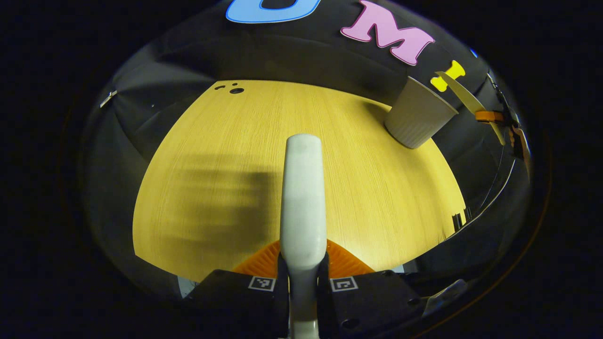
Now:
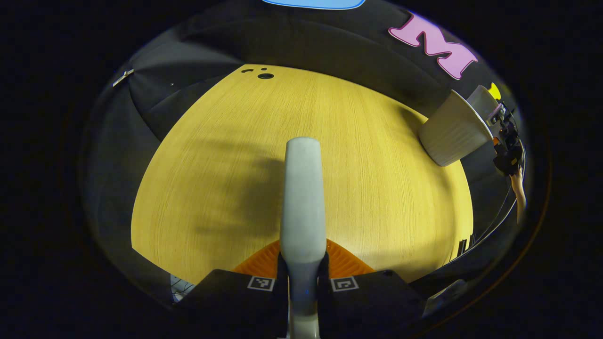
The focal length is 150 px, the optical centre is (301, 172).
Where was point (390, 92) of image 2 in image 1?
[351, 89]
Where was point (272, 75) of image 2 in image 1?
[242, 89]
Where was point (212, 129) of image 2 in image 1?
[194, 144]
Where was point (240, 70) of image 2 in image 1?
[213, 88]
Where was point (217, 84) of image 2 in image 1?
[193, 104]
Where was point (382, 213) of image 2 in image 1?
[358, 198]
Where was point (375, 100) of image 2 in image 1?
[338, 99]
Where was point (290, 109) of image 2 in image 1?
[260, 119]
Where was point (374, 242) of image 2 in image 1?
[355, 225]
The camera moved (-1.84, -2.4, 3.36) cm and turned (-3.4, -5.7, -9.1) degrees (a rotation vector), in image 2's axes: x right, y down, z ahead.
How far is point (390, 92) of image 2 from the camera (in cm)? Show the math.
In image 1: (351, 89)
Lens distortion: too large to triangulate
Depth ~ 47.1 cm
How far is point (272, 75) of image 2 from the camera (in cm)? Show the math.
In image 1: (242, 89)
Lens distortion: too large to triangulate
Depth ~ 41.1 cm
